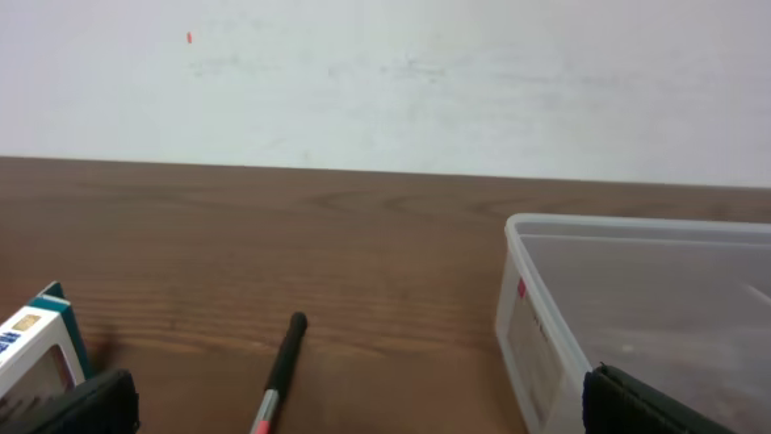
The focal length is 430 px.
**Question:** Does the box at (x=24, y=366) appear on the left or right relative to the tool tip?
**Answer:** left

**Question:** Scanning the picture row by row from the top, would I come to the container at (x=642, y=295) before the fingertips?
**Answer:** yes

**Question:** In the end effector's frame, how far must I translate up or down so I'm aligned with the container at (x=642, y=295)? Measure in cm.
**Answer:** down by 13.1 cm

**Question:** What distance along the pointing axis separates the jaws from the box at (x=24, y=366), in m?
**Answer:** 0.093 m

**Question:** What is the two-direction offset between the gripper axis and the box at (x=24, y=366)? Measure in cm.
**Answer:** left by 17.7 cm and down by 8.1 cm

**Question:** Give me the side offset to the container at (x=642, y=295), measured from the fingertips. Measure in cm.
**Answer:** right by 23.0 cm

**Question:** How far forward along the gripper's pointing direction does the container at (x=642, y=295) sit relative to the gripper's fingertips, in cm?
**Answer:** 23.2 cm

